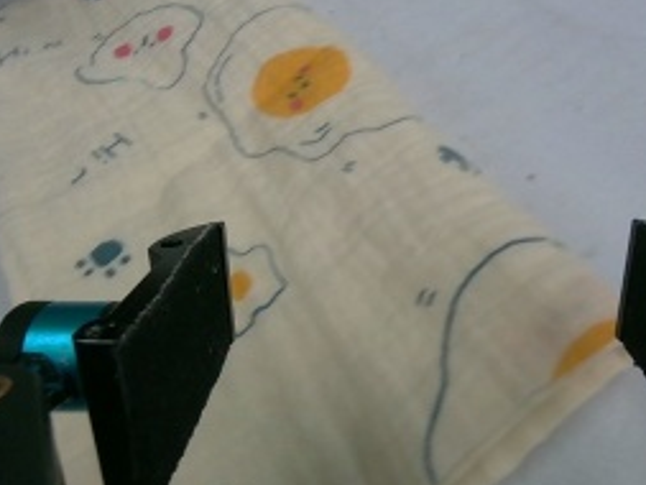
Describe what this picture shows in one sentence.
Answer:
A cream cloth printed with smiling fried eggs and other doodles lies on a pale surface, with black gripper fingers at the left and right edges.
Give me the depth of the cloth located at (312, 185). In centimeters, please. No need to be exact.
Answer:
17 cm
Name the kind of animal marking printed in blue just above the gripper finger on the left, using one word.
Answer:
Pawprint
What's the distance to the spot at pixel (220, 425) from the camera position, in centimeters? No need to be exact.
Answer:
15 cm
Compute the norm of the vector from the cloth located at (312, 185) to the spot at pixel (98, 271). In centimeters, please. No need to be exact.
Answer:
8 cm
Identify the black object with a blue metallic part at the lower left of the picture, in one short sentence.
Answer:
It is a finger of the gripper.
